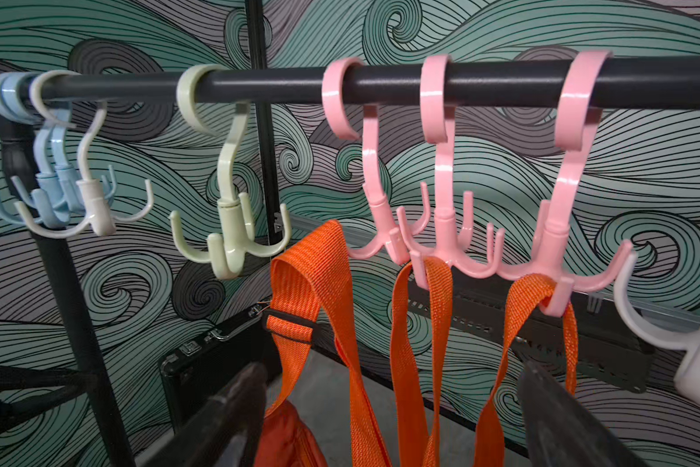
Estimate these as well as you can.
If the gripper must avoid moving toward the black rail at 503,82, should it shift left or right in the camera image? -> left
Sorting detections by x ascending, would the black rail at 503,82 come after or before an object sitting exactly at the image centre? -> after
